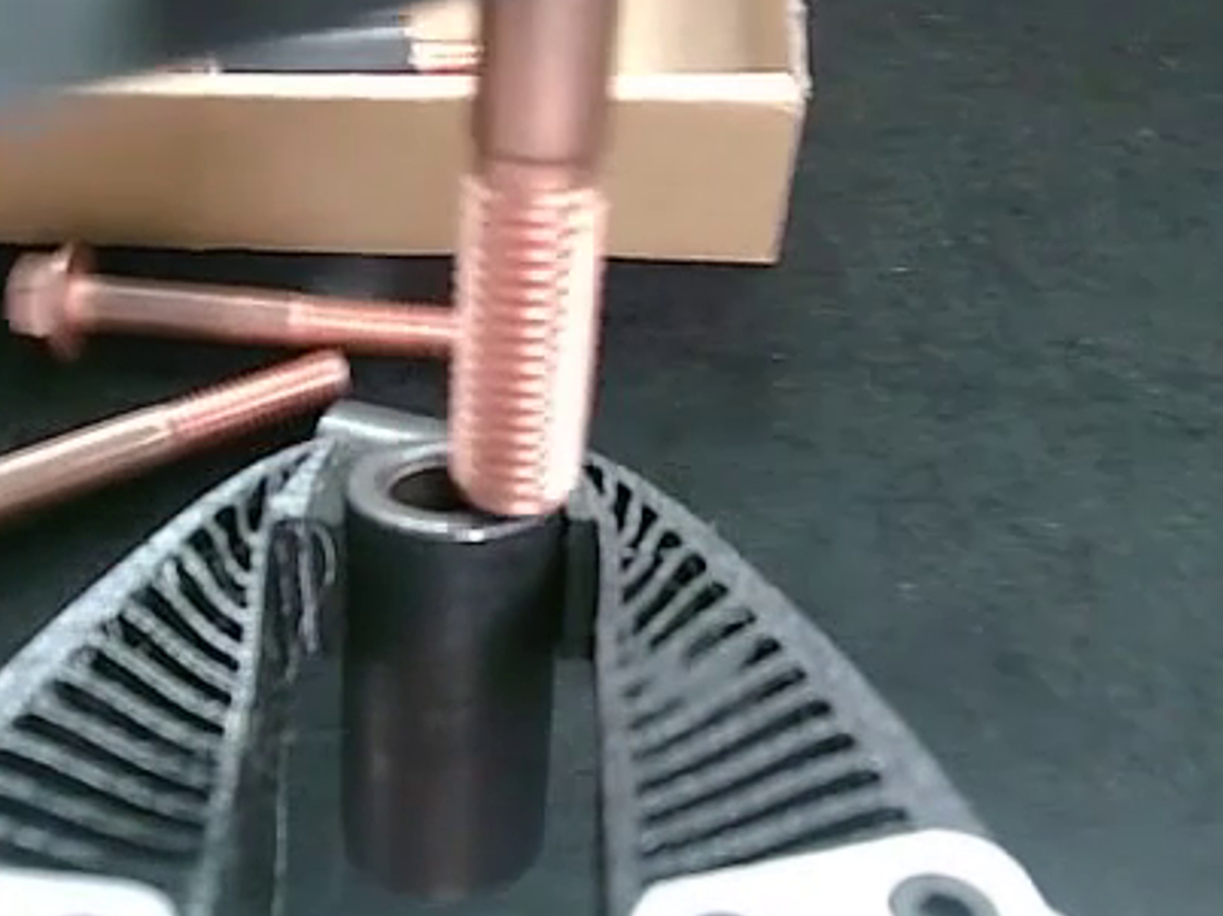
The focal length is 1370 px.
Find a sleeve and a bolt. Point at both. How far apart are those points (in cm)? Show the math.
Sleeve: pixel (445, 713), depth ≈ 12.0 cm
Bolt: pixel (524, 339), depth ≈ 11.2 cm
Offset across the image ≈ 3.4 cm
Depth offset = 12.0 - 11.2 = 0.8 cm
Distance = √(offset across the image² + depth offset²) = √(3.4² + 0.8²) = 3.5 cm
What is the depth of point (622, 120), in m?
0.21
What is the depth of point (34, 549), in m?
0.21
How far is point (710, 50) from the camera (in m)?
0.27
